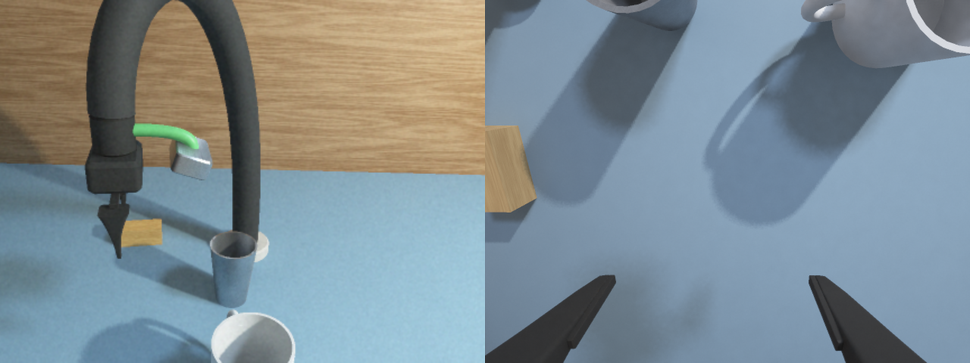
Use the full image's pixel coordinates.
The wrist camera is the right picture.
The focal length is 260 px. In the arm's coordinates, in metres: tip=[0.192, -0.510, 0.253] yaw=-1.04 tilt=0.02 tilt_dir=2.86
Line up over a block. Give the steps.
Block: at (506, 170)
Where the gripper would land: (725, 170)
Error right in the image ≈ -0.205 m
Error up in the image ≈ 0.009 m
Image right, in the arm's axes = (cos(yaw), sin(yaw)) = (cos(-1.04), sin(-1.04)) = (0.506, -0.862)
Image up, in the arm's axes = (-sin(yaw), cos(yaw)) = (0.862, 0.506)
Move = error right × image right + error up × image up = -0.205 × (0.506, -0.862) + 0.009 × (0.862, 0.506) = (-0.096, 0.181) m
New position = tip + move = (0.192, -0.510) + (-0.096, 0.181) = (0.096, -0.329) m
Length of the move = √((-0.096)² + 0.181²) = 0.205 m
Already lined up (within 0.02 m)? 0.205 ≥ 0.02, so no
